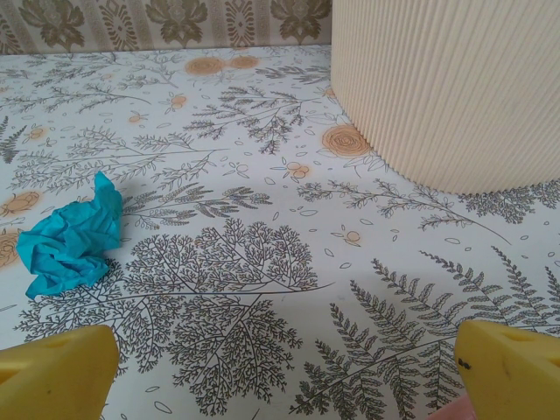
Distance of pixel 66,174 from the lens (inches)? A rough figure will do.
10 in
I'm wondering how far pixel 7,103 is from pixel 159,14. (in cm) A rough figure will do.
19 cm
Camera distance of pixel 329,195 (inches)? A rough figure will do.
9 in
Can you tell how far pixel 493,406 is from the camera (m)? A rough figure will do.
0.08 m
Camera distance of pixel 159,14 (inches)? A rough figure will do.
15 in
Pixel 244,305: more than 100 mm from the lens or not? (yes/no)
Yes
